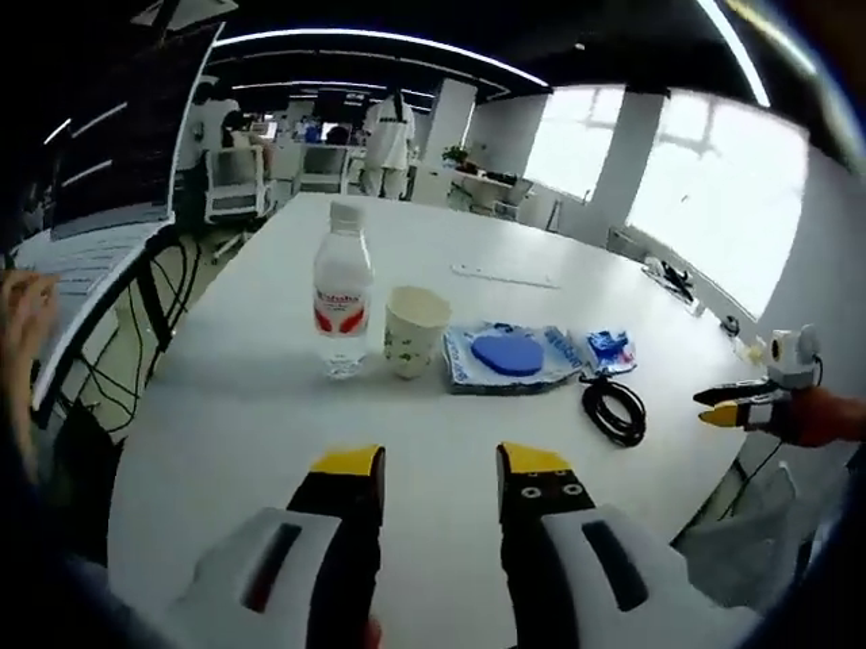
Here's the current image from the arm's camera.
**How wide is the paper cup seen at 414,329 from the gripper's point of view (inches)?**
2.2 in

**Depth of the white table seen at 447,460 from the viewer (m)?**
0.238 m

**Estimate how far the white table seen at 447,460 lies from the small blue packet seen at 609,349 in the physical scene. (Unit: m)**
0.356 m

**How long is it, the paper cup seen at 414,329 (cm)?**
10.0 cm

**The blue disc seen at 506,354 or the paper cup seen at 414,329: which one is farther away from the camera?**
the blue disc

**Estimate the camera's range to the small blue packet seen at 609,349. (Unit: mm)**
435 mm

